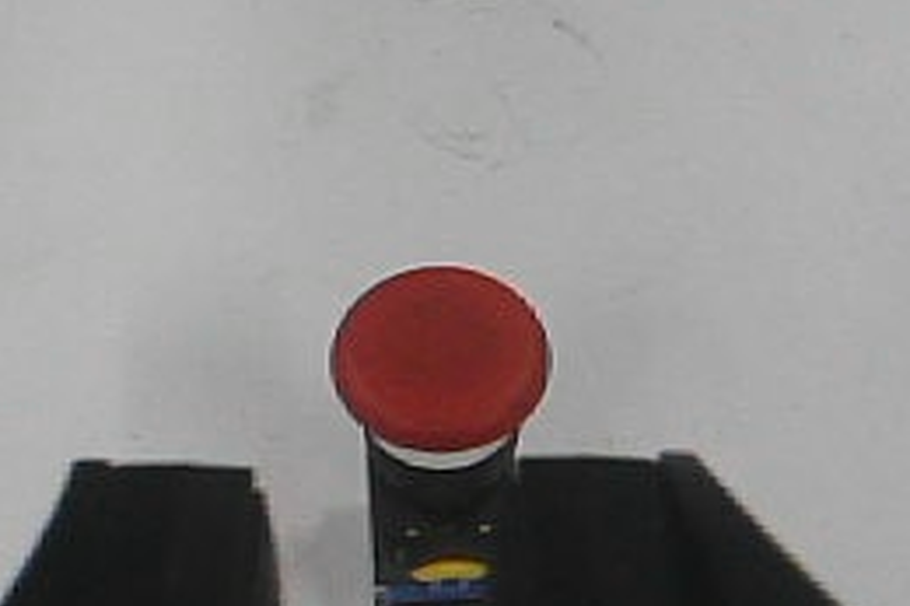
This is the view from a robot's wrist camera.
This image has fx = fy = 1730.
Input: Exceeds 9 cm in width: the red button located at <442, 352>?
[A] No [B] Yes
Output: [A] No
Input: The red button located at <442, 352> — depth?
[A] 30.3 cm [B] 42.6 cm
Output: [A] 30.3 cm
